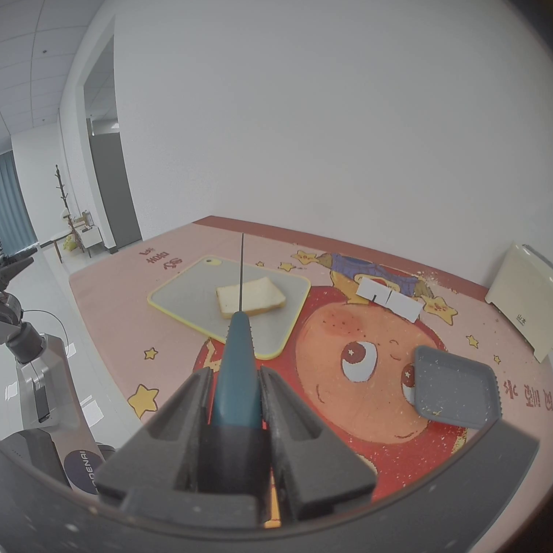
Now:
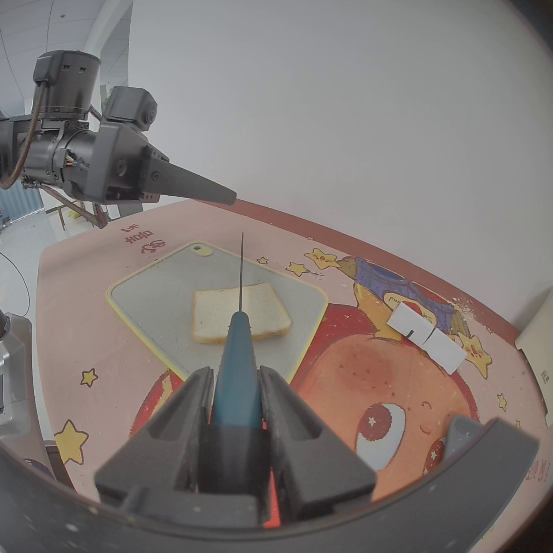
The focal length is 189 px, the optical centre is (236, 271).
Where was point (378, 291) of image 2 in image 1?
[350, 274]
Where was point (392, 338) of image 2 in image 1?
[361, 303]
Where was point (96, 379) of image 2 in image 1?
[157, 353]
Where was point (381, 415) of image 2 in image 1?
[357, 348]
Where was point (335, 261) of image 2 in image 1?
[315, 257]
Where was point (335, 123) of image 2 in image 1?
[304, 149]
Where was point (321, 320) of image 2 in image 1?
[307, 297]
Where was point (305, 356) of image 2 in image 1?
[298, 318]
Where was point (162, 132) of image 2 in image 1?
[157, 164]
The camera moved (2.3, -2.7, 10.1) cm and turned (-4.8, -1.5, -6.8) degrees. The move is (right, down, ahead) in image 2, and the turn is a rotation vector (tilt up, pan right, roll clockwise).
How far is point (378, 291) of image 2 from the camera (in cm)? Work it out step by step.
Same point in image 1: (350, 274)
Lens distortion: too large to triangulate
Depth by eye ≈ 25.2 cm
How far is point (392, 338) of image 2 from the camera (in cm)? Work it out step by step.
Same point in image 1: (361, 303)
Lens distortion: too large to triangulate
Depth by eye ≈ 18.4 cm
